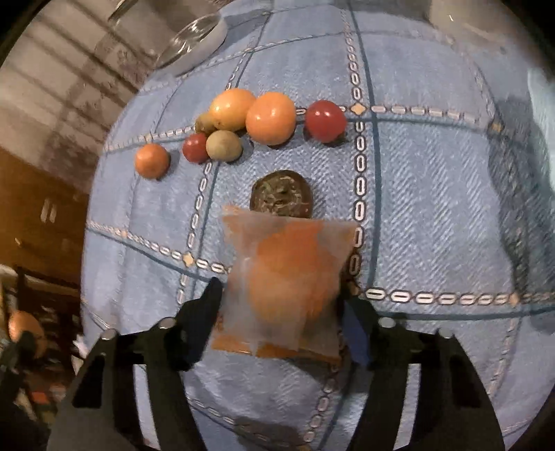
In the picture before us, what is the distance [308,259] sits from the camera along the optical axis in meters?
0.095

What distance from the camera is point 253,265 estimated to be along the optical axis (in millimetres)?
99

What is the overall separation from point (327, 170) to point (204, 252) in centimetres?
11.0

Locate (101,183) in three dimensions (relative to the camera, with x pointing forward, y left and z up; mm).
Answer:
(257, 284, 71)

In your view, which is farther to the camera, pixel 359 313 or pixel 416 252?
pixel 416 252

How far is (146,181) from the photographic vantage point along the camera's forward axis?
21.2cm

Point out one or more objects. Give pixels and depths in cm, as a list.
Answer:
- lone small orange (152, 160): 18.2 cm
- dark brown fruit (282, 194): 12.1 cm

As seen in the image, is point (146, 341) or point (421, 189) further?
point (421, 189)

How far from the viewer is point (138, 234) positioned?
20.1cm

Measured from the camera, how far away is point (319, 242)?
97 millimetres

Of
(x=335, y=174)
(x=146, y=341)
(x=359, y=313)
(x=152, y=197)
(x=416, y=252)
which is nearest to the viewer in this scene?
(x=146, y=341)

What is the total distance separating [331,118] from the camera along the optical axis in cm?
11.9

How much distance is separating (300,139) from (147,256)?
180mm

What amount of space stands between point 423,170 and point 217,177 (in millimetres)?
156

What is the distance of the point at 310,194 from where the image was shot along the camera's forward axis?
0.124 m

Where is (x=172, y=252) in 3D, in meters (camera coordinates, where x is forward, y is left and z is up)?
(0.174, 0.091, -0.022)

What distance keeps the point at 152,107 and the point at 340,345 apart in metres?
0.371

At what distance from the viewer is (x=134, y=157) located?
233mm
